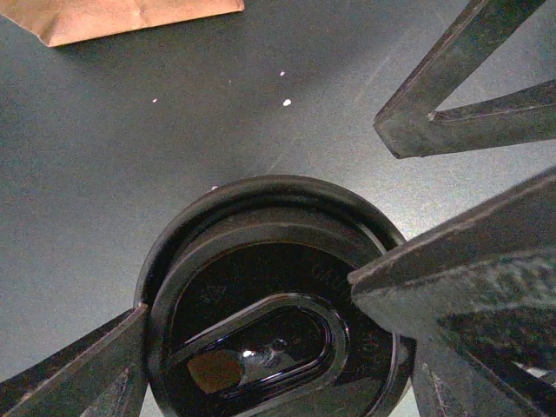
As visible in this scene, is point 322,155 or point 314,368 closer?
point 314,368

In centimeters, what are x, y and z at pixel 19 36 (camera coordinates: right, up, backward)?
(-15.4, 10.4, -20.0)

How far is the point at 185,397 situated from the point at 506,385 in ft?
0.243

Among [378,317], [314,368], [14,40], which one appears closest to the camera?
[378,317]

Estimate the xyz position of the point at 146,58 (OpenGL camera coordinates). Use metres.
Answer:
(-0.079, 0.092, -0.202)

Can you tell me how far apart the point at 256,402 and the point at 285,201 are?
0.055 meters

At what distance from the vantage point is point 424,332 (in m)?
0.065

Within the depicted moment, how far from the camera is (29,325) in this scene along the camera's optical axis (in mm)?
215

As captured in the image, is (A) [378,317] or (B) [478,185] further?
(B) [478,185]

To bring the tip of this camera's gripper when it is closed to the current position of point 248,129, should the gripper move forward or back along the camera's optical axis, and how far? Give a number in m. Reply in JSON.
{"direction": "forward", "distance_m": 0.111}

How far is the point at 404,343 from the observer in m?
0.090

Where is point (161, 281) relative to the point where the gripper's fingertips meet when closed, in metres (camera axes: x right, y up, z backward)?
(-0.034, 0.013, -0.001)

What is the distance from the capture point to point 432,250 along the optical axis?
51 mm

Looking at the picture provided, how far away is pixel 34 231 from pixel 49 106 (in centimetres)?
7.8

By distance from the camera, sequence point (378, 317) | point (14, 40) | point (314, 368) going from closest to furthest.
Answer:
point (378, 317) < point (314, 368) < point (14, 40)

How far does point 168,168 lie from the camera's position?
0.208 meters

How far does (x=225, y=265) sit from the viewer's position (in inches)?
3.41

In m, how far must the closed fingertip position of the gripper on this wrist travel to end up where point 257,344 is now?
0.008

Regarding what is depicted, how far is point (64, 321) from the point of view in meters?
0.215

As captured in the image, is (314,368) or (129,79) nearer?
(314,368)

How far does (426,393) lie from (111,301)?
0.638 ft

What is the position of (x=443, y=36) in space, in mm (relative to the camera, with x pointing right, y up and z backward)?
(40, 43, -82)

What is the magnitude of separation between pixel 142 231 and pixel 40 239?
0.213 feet

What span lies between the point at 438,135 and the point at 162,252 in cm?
8.4

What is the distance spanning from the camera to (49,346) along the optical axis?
21.6 cm

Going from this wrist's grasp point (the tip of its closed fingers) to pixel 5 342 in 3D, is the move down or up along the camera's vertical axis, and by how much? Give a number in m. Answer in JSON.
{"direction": "down", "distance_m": 0.051}

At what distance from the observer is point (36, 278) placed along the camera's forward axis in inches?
8.37
